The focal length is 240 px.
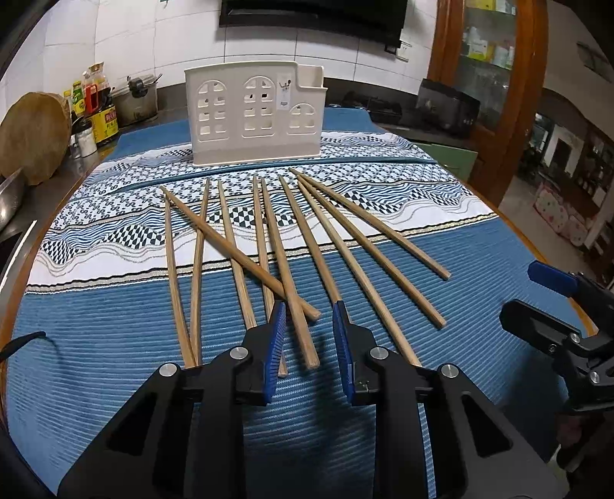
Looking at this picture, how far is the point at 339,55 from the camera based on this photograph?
0.887 m

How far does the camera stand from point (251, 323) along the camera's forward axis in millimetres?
143

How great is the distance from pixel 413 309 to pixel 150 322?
0.198m

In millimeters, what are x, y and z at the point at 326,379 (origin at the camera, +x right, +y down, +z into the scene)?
(10, 79, 126)

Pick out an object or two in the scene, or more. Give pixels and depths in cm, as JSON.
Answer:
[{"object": "blue patterned cloth", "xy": [479, 291], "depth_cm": 18.3}, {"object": "cream house-shaped utensil holder", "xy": [255, 113], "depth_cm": 26.7}]

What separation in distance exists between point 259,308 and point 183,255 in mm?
87

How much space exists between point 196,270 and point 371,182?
0.795ft

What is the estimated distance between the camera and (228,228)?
0.680 feet

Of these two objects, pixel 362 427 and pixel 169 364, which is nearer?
pixel 169 364

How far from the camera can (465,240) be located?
0.238 metres

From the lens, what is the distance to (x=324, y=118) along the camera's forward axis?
1.702ft

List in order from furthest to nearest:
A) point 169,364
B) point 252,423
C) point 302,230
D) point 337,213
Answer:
1. point 337,213
2. point 302,230
3. point 252,423
4. point 169,364

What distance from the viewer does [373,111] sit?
85.2cm

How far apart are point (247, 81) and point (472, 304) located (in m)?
0.346

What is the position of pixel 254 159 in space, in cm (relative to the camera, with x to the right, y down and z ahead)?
(-7.8, -12.5, 31.1)

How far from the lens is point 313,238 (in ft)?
0.680

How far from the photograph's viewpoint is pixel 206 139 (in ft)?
0.897
